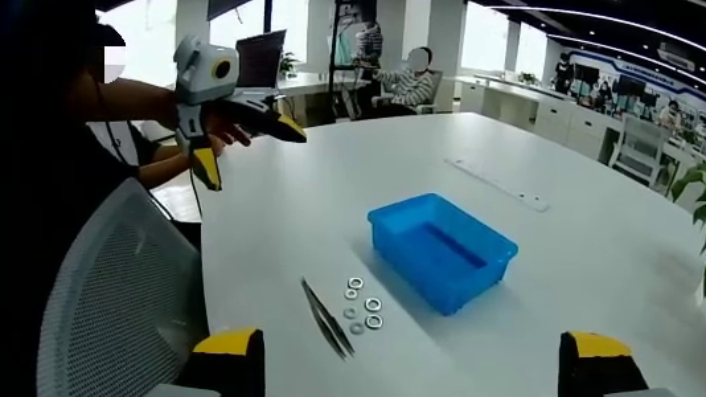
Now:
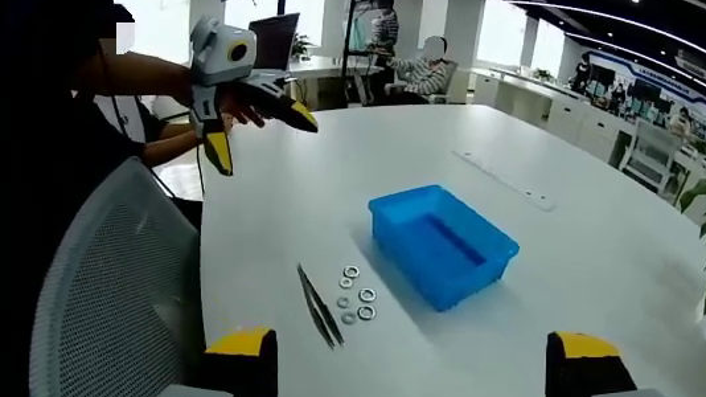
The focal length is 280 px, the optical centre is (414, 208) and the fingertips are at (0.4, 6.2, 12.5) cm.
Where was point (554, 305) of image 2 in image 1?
[556, 302]
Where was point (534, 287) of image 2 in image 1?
[535, 287]
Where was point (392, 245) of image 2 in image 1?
[393, 254]
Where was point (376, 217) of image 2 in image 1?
[375, 228]
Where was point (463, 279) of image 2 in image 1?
[465, 283]
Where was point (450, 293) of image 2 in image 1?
[454, 297]
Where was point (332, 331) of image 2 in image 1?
[342, 342]
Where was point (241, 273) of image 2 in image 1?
[244, 290]
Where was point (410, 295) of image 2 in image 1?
[415, 302]
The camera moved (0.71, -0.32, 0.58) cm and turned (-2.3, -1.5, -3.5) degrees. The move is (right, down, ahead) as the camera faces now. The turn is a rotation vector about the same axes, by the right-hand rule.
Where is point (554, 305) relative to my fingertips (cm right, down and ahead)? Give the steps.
In image 1: (556, 302)
Lens distortion: too large to triangulate
Depth by eye ≈ 30.9 cm
Right of the camera ≈ 17.8 cm
Down from the camera ≈ 12.2 cm
Offset = (right, down, depth) - fingertips = (17.8, 12.2, 30.9) - (0.4, 6.2, 12.5) = (17.4, 6.0, 18.4) cm
Would closing now pinch that exact spot? no
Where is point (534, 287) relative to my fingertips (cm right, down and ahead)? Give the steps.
In image 1: (535, 287)
Lens distortion: too large to triangulate
Depth by eye ≈ 33.1 cm
Right of the camera ≈ 15.6 cm
Down from the camera ≈ 10.3 cm
Offset = (right, down, depth) - fingertips = (15.6, 10.3, 33.1) - (0.4, 6.2, 12.5) = (15.2, 4.1, 20.6) cm
Would closing now pinch that exact spot? no
